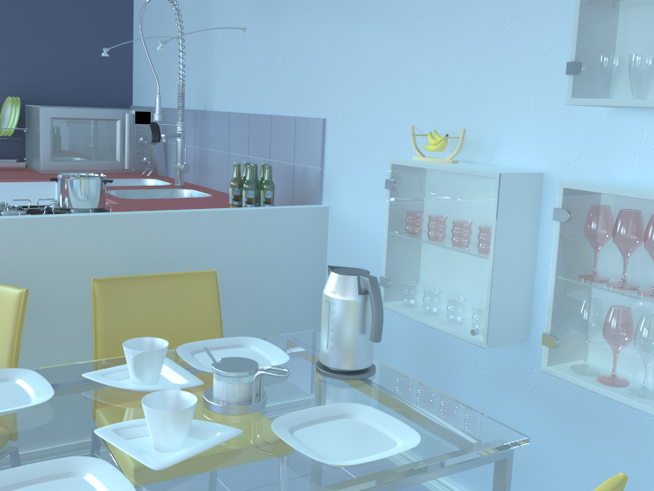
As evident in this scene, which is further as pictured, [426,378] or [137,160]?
[137,160]

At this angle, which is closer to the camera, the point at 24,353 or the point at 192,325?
the point at 192,325

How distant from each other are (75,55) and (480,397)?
127 inches

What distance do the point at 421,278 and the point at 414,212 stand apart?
19 centimetres

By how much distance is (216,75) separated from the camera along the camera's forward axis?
359cm

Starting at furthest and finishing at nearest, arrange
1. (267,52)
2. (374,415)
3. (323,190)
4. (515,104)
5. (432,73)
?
(267,52) → (323,190) → (432,73) → (515,104) → (374,415)

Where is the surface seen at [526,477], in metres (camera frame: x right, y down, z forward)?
(0.54, 0.62, 2.10)

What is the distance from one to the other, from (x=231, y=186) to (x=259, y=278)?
1.31 ft

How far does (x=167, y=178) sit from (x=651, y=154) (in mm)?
2836

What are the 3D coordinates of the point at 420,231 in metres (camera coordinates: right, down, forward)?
(0.26, -0.04, 2.16)

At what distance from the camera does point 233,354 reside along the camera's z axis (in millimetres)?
1759

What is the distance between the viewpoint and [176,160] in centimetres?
367

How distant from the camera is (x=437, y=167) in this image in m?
2.09

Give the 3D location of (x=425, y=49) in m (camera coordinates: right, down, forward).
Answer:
(0.30, -0.60, 2.34)

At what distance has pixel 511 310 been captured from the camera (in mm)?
2003

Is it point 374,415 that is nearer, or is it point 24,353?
point 374,415

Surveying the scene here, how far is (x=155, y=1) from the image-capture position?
4.19 metres

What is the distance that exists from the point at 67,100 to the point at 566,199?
11.2 ft

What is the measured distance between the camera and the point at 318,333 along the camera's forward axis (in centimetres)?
197

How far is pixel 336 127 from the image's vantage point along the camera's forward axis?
9.08 ft

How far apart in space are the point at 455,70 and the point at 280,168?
1.05 m

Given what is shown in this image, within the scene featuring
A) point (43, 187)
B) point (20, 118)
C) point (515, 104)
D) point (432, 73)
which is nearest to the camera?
point (515, 104)

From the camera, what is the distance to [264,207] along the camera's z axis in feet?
8.92
